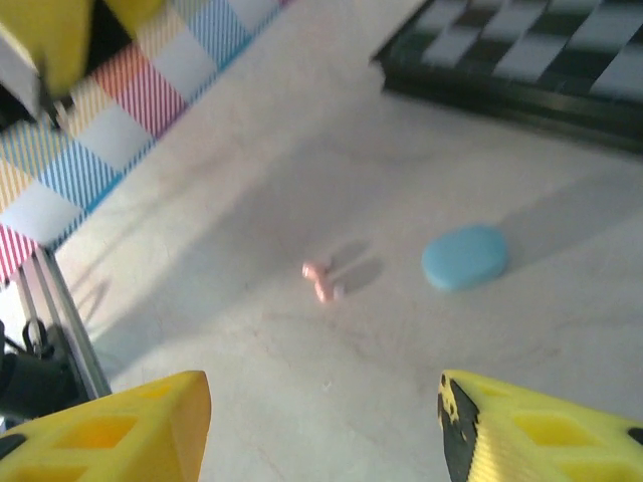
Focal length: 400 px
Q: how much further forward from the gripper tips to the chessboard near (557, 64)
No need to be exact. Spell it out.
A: Twenty-seven centimetres
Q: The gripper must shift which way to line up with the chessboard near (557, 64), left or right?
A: Right
